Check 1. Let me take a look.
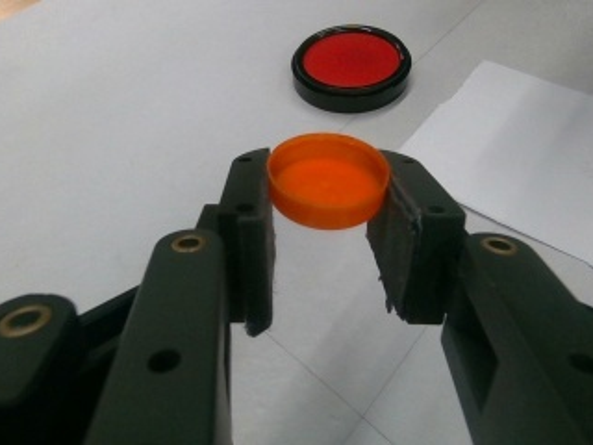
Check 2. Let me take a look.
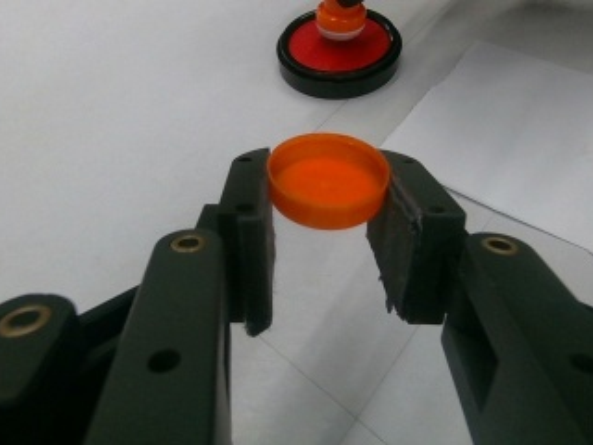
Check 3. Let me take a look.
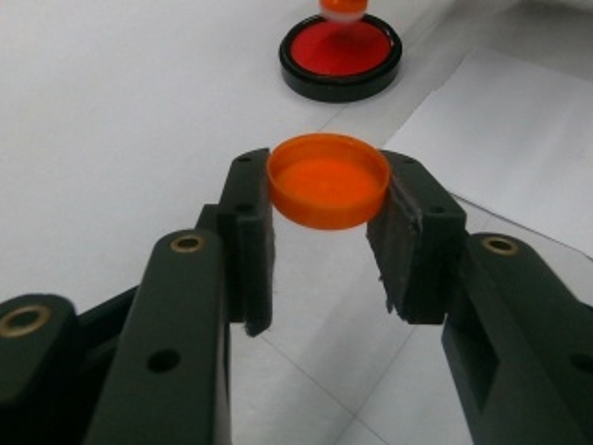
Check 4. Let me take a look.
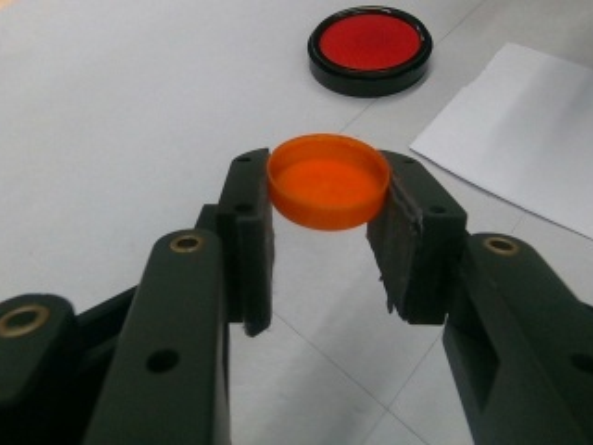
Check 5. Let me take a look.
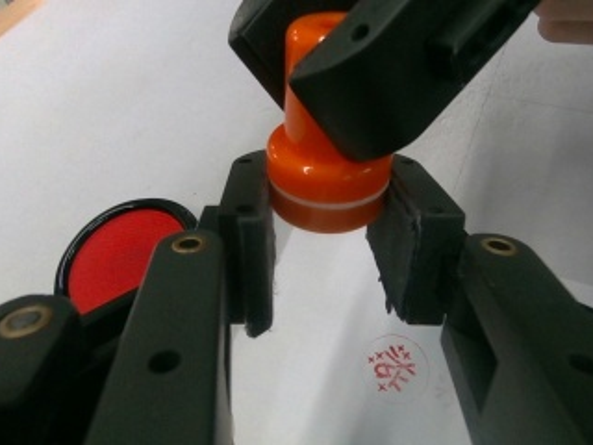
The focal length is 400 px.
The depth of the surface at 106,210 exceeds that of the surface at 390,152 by 0.112 metres.
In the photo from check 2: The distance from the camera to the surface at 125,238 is 0.174 metres.
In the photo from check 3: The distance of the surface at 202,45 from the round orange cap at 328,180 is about 0.193 metres.
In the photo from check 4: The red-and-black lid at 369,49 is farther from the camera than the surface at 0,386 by 0.169 metres.
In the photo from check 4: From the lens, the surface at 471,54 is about 0.228 metres away.
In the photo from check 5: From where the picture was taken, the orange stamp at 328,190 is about 0.089 metres away.
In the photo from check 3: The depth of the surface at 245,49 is 0.250 metres.
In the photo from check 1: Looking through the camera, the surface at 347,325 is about 0.153 metres away.
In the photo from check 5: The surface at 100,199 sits 0.211 metres from the camera.
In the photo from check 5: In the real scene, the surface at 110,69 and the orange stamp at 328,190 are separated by 0.253 metres, point to point.
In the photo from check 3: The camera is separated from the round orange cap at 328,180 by 0.106 metres.
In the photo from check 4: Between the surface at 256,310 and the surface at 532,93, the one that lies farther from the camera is the surface at 532,93.
